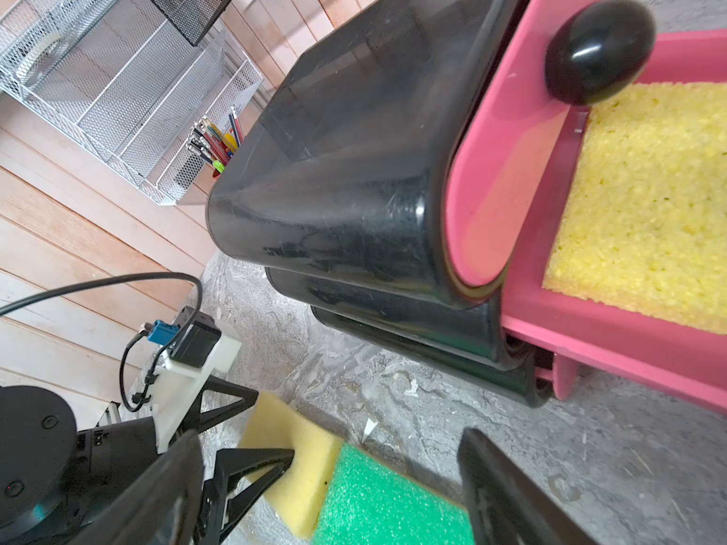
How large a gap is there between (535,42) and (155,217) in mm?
737

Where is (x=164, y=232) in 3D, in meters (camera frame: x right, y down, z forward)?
(-0.444, -0.082, 0.658)

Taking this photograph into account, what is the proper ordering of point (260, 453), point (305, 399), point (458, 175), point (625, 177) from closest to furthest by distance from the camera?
point (458, 175) < point (625, 177) < point (260, 453) < point (305, 399)

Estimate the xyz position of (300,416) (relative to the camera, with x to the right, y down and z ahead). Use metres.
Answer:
(-0.060, 0.125, 0.288)

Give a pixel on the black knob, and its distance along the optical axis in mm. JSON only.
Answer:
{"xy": [599, 52], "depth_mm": 115}

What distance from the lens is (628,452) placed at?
182 millimetres

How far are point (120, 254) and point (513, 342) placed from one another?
2.408ft

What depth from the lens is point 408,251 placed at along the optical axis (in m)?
0.100

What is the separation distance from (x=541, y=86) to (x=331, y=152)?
8.3cm

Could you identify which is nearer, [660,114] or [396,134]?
[396,134]

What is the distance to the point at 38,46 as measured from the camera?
415mm

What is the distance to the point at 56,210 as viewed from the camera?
0.526m

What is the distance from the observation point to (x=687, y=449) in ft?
0.563

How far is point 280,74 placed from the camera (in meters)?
0.710

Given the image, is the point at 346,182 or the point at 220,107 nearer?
the point at 346,182

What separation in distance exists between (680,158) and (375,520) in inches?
10.05

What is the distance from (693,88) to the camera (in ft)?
0.580

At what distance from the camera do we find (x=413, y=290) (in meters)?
0.113
